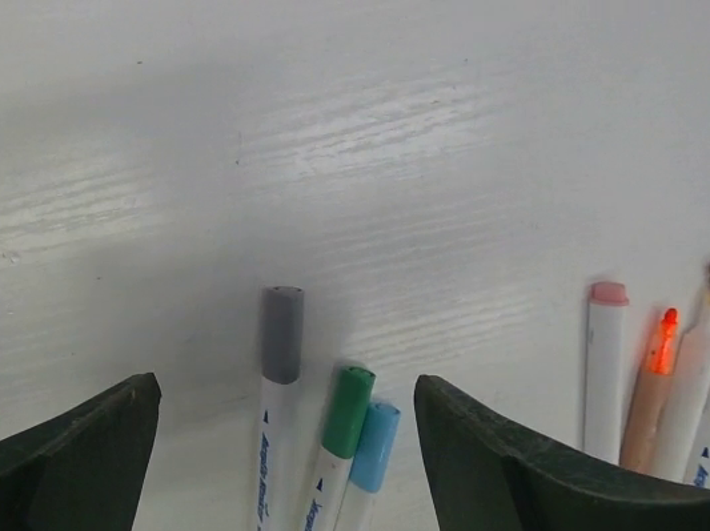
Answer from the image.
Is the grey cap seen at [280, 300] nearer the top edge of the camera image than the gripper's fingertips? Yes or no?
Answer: yes
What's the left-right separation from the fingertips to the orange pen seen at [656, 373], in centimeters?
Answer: right: 14.5
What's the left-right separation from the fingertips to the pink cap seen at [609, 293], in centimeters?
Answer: right: 11.9
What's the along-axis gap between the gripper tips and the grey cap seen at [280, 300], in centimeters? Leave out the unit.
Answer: 3.1
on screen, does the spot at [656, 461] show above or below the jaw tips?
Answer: below
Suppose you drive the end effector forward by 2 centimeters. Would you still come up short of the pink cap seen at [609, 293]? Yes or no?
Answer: yes
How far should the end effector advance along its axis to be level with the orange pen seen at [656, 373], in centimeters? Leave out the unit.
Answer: 3.3
